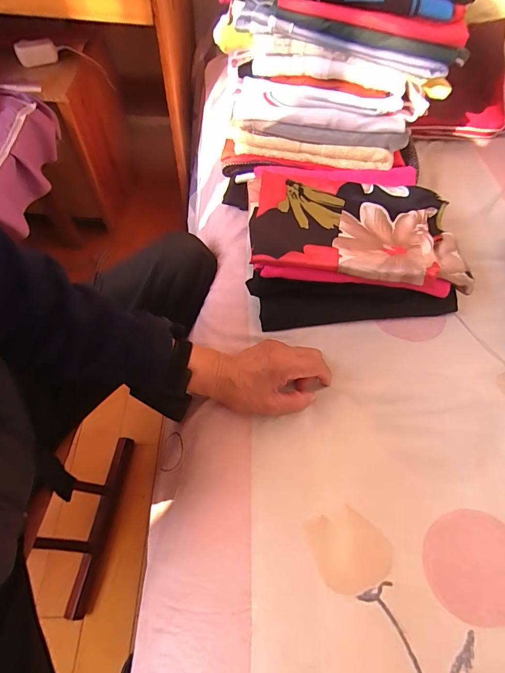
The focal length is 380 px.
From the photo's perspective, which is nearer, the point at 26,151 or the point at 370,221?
the point at 370,221

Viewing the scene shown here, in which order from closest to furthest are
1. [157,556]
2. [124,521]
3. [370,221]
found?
1. [157,556]
2. [370,221]
3. [124,521]

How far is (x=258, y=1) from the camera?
0.445 m

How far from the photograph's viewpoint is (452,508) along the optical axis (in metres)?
0.413

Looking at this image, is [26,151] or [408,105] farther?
[26,151]

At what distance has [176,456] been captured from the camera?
482 millimetres

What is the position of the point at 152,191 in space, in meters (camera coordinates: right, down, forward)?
(-0.297, -0.440, 1.132)

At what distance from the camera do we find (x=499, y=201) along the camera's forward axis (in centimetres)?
61.8

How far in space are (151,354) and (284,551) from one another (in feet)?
0.779

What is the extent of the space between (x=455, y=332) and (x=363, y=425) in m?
0.191

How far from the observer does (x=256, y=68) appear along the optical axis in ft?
1.683

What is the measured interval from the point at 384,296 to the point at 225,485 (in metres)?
0.302

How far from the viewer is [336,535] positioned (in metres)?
0.402

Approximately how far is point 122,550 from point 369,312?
0.693 m

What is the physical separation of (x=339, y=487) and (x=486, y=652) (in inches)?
7.04

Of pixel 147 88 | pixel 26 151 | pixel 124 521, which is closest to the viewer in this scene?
pixel 26 151

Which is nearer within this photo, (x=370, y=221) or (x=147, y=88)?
(x=370, y=221)

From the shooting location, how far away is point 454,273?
479 millimetres

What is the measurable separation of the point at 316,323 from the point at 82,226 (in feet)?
3.050

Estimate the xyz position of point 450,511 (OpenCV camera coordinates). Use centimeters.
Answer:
(20.8, 18.0, 41.2)

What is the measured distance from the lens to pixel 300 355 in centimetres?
45.1

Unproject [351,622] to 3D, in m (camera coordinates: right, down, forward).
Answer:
(0.091, 0.257, 0.373)

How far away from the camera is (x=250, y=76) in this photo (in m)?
0.511
